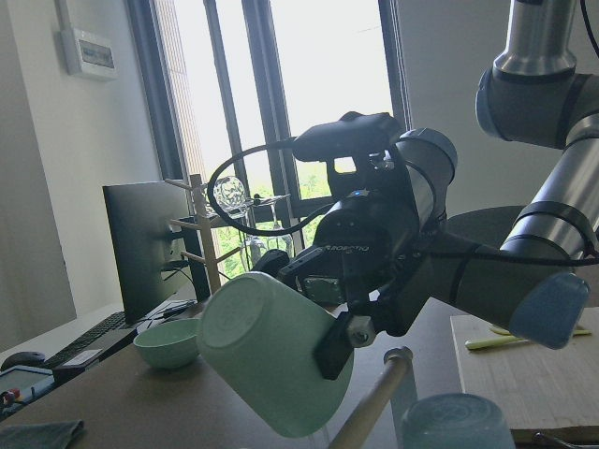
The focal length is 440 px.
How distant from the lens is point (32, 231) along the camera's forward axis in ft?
7.882

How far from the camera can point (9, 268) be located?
8.087ft

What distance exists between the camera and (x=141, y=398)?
2.211 feet

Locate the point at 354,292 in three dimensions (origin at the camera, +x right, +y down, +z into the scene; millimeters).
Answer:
(34, 41, 273)

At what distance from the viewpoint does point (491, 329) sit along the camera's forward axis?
67.5cm

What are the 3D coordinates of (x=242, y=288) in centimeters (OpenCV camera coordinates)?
(-3.2, 3.5, 24.7)

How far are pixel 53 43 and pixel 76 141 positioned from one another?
575 millimetres

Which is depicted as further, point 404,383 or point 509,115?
point 509,115

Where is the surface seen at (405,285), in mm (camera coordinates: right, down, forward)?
(64, 35, 263)

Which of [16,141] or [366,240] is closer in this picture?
[366,240]

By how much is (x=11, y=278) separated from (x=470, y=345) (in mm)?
2642

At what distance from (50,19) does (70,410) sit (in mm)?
2619

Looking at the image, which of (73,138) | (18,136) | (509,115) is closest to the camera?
(509,115)

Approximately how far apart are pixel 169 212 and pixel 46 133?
5.234 feet

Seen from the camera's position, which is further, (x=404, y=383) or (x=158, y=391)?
(x=158, y=391)

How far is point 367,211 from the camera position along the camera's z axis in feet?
1.079

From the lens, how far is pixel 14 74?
2300 mm

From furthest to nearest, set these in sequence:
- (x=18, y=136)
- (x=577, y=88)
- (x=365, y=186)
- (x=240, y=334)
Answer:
(x=18, y=136) → (x=577, y=88) → (x=365, y=186) → (x=240, y=334)

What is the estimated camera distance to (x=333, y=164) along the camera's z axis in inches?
13.96

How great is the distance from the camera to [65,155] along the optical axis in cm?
249.5

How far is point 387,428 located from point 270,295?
342 millimetres

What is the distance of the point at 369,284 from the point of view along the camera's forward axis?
0.989 feet

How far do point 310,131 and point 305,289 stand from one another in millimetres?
122
